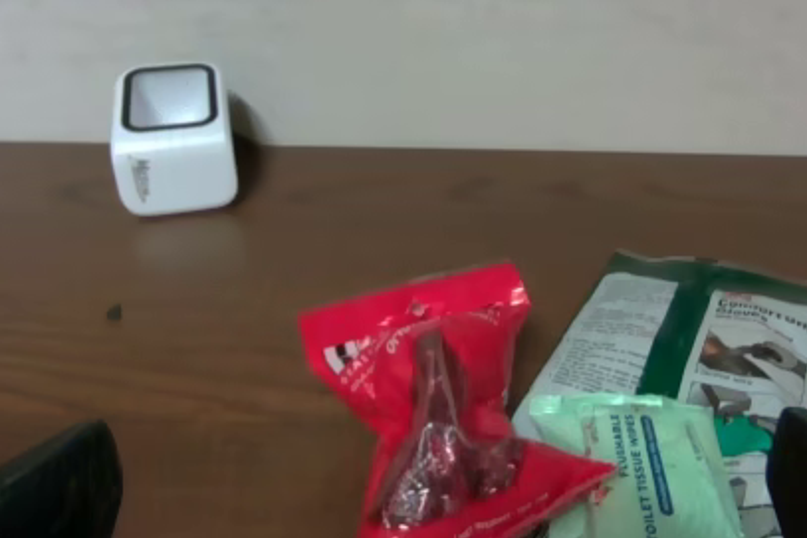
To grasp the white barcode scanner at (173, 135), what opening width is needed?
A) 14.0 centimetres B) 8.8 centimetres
B) 8.8 centimetres
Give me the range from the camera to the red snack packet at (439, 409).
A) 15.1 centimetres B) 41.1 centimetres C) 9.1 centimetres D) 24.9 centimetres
D) 24.9 centimetres
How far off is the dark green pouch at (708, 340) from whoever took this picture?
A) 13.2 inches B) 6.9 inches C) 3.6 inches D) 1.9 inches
A) 13.2 inches
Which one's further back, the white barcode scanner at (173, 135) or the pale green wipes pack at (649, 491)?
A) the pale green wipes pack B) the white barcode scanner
B) the white barcode scanner
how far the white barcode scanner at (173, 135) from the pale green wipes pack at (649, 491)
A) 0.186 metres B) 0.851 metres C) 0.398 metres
C) 0.398 metres
